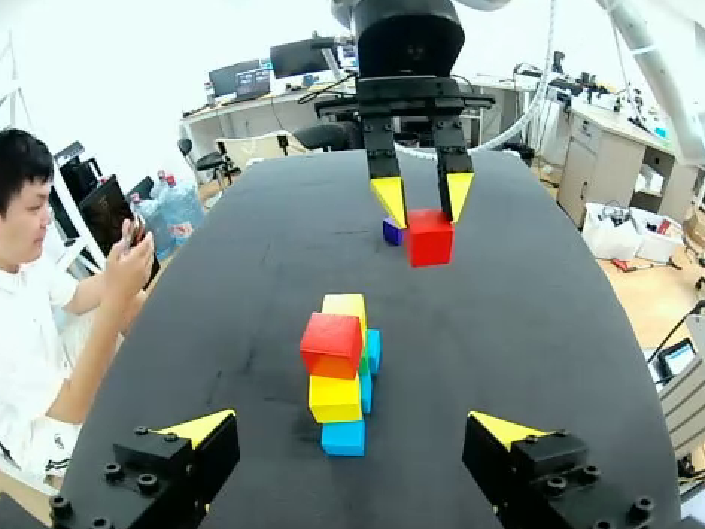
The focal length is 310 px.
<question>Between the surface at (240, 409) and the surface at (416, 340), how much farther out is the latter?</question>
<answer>1.7 in</answer>
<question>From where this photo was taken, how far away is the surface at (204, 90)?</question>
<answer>100.3 in</answer>
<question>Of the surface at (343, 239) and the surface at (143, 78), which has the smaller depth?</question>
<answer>The surface at (343, 239)</answer>
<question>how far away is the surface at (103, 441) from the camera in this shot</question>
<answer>9.0 in</answer>
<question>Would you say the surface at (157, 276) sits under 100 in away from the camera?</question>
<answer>Yes</answer>
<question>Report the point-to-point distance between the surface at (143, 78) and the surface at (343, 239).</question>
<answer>109.3 in</answer>
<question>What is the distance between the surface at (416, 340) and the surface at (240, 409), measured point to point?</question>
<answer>7.5 in</answer>
